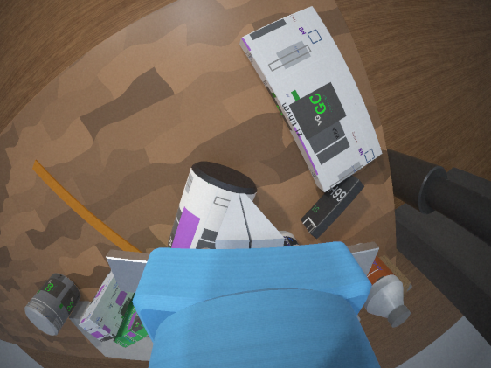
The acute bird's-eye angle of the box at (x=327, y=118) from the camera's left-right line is 60 deg.
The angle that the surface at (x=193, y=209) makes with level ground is 35 deg.
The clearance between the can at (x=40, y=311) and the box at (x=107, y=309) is 113mm.
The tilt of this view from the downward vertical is 19 deg.
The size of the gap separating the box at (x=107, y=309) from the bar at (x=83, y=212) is 23mm.
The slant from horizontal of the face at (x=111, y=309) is 90 deg.
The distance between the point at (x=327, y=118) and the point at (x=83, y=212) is 355mm.
